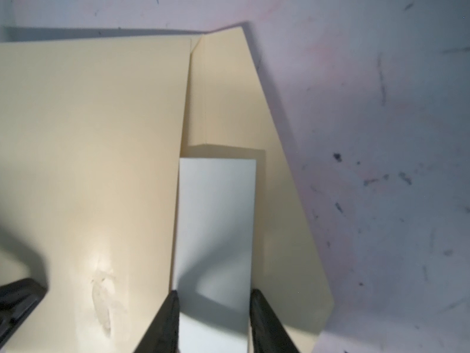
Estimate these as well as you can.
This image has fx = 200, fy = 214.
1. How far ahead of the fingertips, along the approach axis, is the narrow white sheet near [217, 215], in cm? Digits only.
1.3
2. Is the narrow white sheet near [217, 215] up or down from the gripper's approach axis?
up
